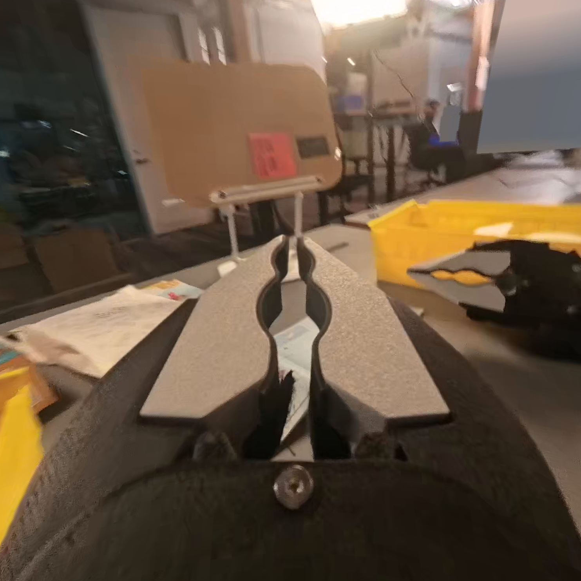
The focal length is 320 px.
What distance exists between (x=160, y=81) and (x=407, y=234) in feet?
1.50

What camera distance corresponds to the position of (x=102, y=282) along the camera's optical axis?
2.65 m

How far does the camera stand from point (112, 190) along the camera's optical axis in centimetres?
385.9

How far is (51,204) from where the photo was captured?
3.65m

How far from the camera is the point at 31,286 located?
8.345ft

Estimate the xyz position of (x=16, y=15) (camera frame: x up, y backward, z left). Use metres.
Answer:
(2.816, -3.116, 2.785)

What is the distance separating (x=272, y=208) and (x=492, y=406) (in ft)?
10.94

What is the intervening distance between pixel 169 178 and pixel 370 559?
549 mm

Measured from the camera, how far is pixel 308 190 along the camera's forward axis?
0.60m

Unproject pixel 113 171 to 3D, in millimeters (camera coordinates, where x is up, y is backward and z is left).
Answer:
(1470, -3808, 2144)

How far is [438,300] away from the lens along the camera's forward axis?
46.6 cm

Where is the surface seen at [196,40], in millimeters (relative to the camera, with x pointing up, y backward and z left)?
(2970, -3573, 1099)

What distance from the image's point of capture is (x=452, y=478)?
0.185 ft

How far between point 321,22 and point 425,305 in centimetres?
79.2

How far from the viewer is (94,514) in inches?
2.01

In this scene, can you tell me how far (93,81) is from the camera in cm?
339.0

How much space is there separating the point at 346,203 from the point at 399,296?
9.963 ft
